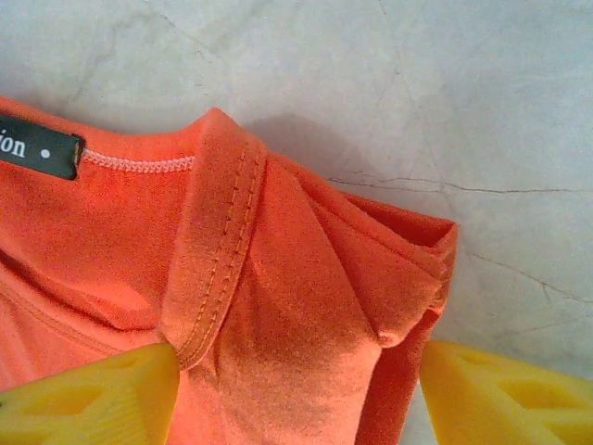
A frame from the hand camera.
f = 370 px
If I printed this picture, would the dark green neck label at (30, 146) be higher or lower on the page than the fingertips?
In the picture, the dark green neck label at (30, 146) appears higher than the fingertips.
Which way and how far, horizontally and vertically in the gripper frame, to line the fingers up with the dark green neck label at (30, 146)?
Go 9.4 cm left and 4.1 cm up.
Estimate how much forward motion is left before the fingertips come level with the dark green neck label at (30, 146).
Roughly 5.7 cm ahead of the tips.
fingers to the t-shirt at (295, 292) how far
1.9 cm, roughly.
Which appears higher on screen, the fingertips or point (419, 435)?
In the 2D image, the fingertips appear higher than point (419, 435).
